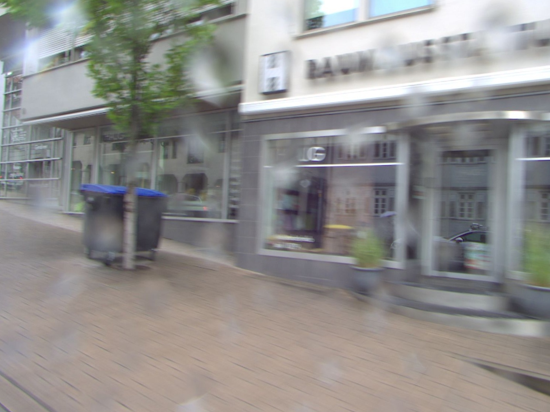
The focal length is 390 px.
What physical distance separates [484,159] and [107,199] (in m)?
8.97

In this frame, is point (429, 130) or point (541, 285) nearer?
point (541, 285)

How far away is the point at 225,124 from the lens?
10.8m

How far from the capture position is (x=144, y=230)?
7278 millimetres

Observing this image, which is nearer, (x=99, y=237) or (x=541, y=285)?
(x=541, y=285)

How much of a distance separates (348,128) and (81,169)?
10970 mm

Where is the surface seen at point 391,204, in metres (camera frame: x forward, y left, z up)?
(10.89, -3.37, 0.06)

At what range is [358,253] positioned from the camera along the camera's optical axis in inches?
229

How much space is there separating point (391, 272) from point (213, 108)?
6.14 m

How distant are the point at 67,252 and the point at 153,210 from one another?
2004 millimetres

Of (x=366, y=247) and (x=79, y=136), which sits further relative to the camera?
(x=79, y=136)

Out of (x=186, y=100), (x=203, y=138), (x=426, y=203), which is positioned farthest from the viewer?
(x=203, y=138)

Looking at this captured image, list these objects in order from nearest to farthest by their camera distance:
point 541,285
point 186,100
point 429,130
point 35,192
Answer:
1. point 541,285
2. point 429,130
3. point 186,100
4. point 35,192

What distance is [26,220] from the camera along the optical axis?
1195 cm

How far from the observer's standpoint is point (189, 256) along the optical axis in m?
8.53

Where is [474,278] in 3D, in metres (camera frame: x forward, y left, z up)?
(6.09, -3.29, -1.14)

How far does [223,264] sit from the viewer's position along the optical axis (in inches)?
311

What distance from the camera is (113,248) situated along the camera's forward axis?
692 centimetres

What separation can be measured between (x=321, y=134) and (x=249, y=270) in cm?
277

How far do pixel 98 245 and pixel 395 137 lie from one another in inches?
210

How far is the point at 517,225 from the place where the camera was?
4.99m

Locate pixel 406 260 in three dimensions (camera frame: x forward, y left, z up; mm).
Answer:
(6441, -2252, -906)

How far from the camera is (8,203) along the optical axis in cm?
1697
